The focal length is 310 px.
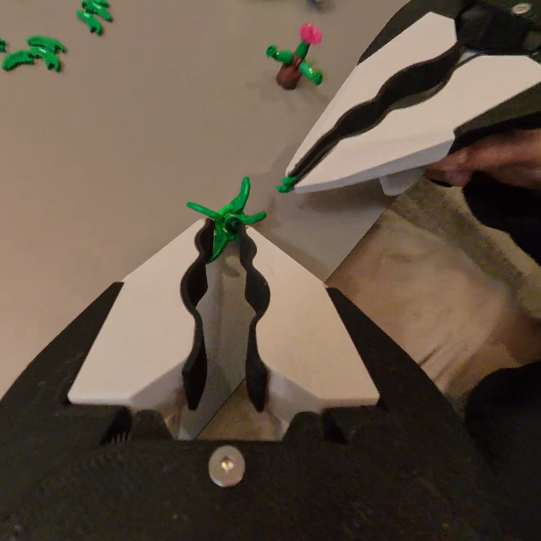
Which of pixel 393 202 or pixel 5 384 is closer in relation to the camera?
pixel 5 384

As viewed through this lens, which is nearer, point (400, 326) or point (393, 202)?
point (393, 202)

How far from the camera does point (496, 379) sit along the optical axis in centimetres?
25.7

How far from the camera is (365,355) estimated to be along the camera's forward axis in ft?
0.256

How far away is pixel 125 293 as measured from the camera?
0.284 ft

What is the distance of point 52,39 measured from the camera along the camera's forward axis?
0.157m

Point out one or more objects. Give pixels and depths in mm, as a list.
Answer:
- grey table [103,166]: 156 mm

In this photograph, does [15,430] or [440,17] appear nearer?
[15,430]

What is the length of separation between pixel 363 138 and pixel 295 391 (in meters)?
0.111

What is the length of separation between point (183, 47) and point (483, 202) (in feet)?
0.774

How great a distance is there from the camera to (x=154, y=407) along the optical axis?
0.210 feet

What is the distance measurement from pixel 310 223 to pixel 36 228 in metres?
0.151

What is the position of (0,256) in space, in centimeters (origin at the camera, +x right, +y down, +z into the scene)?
(-12.6, -0.7, 12.8)

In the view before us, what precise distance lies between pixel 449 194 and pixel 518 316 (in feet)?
0.416

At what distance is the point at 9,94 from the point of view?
0.475 feet

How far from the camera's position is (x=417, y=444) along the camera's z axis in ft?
0.205

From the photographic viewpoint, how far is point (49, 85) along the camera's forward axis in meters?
0.154

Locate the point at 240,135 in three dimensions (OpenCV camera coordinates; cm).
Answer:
(-2.1, -8.8, 19.4)
